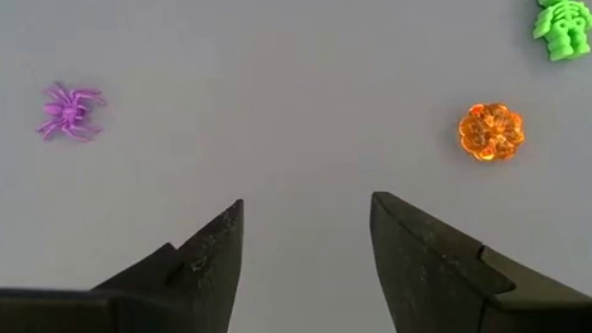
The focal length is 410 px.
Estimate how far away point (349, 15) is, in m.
0.182
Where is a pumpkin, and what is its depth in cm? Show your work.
Pixel: (490, 130)
Edges: (491, 104), (491, 160)
Apparent span = 160 − 104 = 56 px
Actual span ≈ 2.3 cm
Distance from the camera = focal length × actual span ÷ apparent span = 410 × 2.3 ÷ 56 = 16.8 cm
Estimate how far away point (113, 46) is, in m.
0.190
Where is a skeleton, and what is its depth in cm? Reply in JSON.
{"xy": [562, 18], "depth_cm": 16.4}
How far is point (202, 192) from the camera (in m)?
0.175
